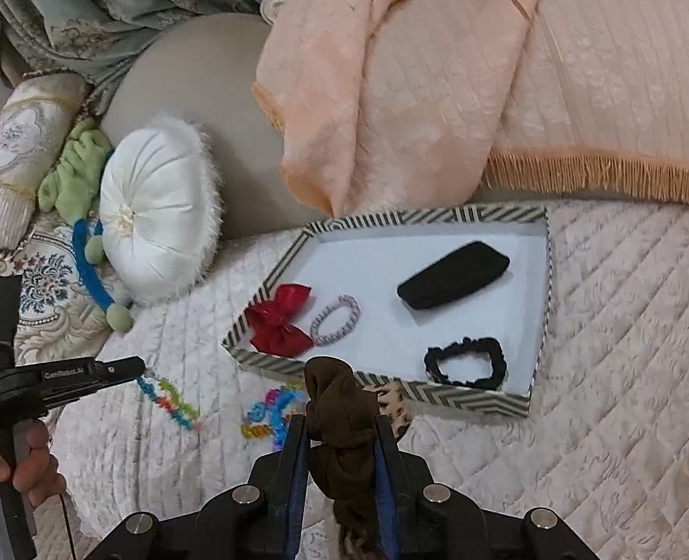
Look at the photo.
What depth would a depth sensor at the camera report for the spot at (x=535, y=231)? -> Its depth is about 35.1 cm.
distance camera the spot at (x=442, y=202) -> 45.1 cm or so.
which is deeper the spot at (x=63, y=191) or the spot at (x=470, y=437) -> The spot at (x=63, y=191) is further.
Tell me the distance between the spot at (x=470, y=437) and the spot at (x=447, y=395). -> Somewhere around 3.7 cm.
How far off is the spot at (x=184, y=545) from whoever took this picture? -> Around 5.3 cm.
Compare the spot at (x=403, y=40) with the spot at (x=447, y=395): which one is closer to the camera? -> The nearer one is the spot at (x=447, y=395).
